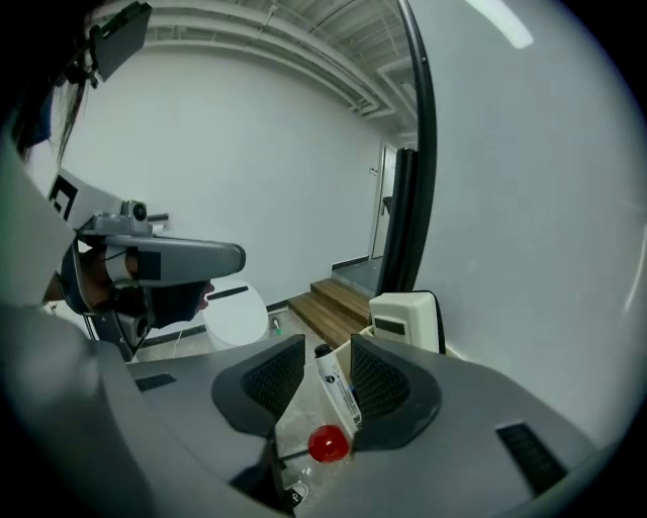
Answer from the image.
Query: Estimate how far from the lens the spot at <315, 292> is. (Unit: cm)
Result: Estimated at 182.8 cm.
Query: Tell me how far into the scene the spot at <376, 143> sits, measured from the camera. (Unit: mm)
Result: 2005 mm from the camera.
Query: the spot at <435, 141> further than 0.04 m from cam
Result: Yes
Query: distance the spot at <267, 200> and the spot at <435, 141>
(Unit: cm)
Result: Best guess: 139.6 cm.
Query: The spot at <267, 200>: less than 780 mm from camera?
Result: No
